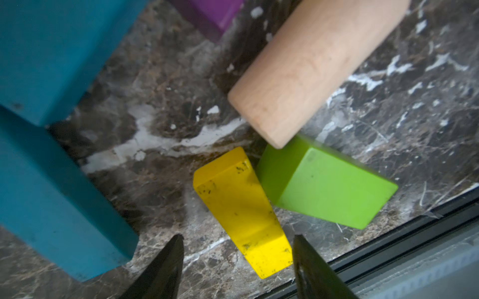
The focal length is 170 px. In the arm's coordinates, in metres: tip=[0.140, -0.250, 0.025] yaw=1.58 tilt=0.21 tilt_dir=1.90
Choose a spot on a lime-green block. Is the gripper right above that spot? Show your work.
Lime-green block: at (323, 191)
Spot straight below the gripper: (236, 237)
Error right in the image ≈ 0.036 m
Error up in the image ≈ 0.039 m
Image right, in the arm's axes = (cos(yaw), sin(yaw)) = (cos(1.58), sin(1.58)) = (-0.009, 1.000)
Image up, in the arm's axes = (-sin(yaw), cos(yaw)) = (-1.000, -0.009)
Move = error right × image right + error up × image up = 0.036 × (-0.009, 1.000) + 0.039 × (-1.000, -0.009) = (-0.039, 0.036) m
Goal = tip + move = (0.140, -0.250) + (-0.039, 0.036) = (0.101, -0.214) m
Distance to move = √((-0.039)² + 0.036²) = 0.053 m
Lined up (within 0.02 m)? 0.053 ≥ 0.02, so no
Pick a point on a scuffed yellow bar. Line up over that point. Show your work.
Scuffed yellow bar: at (241, 207)
Spot straight below the gripper: (236, 237)
Error right in the image ≈ 0.003 m
Error up in the image ≈ 0.022 m
Image right, in the arm's axes = (cos(yaw), sin(yaw)) = (cos(1.58), sin(1.58)) = (-0.009, 1.000)
Image up, in the arm's axes = (-sin(yaw), cos(yaw)) = (-1.000, -0.009)
Move = error right × image right + error up × image up = 0.003 × (-0.009, 1.000) + 0.022 × (-1.000, -0.009) = (-0.022, 0.003) m
Goal = tip + move = (0.140, -0.250) + (-0.022, 0.003) = (0.118, -0.247) m
Distance to move = √((-0.022)² + 0.003²) = 0.022 m
Lined up to begin with (within 0.02 m)? 0.022 ≥ 0.02, so no
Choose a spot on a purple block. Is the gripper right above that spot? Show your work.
Purple block: at (210, 13)
Spot straight below the gripper: (236, 237)
Error right in the image ≈ -0.009 m
Error up in the image ≈ 0.097 m
Image right, in the arm's axes = (cos(yaw), sin(yaw)) = (cos(1.58), sin(1.58)) = (-0.009, 1.000)
Image up, in the arm's axes = (-sin(yaw), cos(yaw)) = (-1.000, -0.009)
Move = error right × image right + error up × image up = -0.009 × (-0.009, 1.000) + 0.097 × (-1.000, -0.009) = (-0.097, -0.010) m
Goal = tip + move = (0.140, -0.250) + (-0.097, -0.010) = (0.043, -0.260) m
Distance to move = √((-0.097)² + (-0.010)²) = 0.098 m
Lined up (within 0.02 m)? 0.098 ≥ 0.02, so no
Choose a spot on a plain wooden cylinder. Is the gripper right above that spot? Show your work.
Plain wooden cylinder: at (306, 70)
Spot straight below the gripper: (236, 237)
Error right in the image ≈ 0.020 m
Error up in the image ≈ 0.085 m
Image right, in the arm's axes = (cos(yaw), sin(yaw)) = (cos(1.58), sin(1.58)) = (-0.009, 1.000)
Image up, in the arm's axes = (-sin(yaw), cos(yaw)) = (-1.000, -0.009)
Move = error right × image right + error up × image up = 0.020 × (-0.009, 1.000) + 0.085 × (-1.000, -0.009) = (-0.085, 0.019) m
Goal = tip + move = (0.140, -0.250) + (-0.085, 0.019) = (0.055, -0.231) m
Distance to move = √((-0.085)² + 0.019²) = 0.087 m
Lined up (within 0.02 m)? 0.087 ≥ 0.02, so no
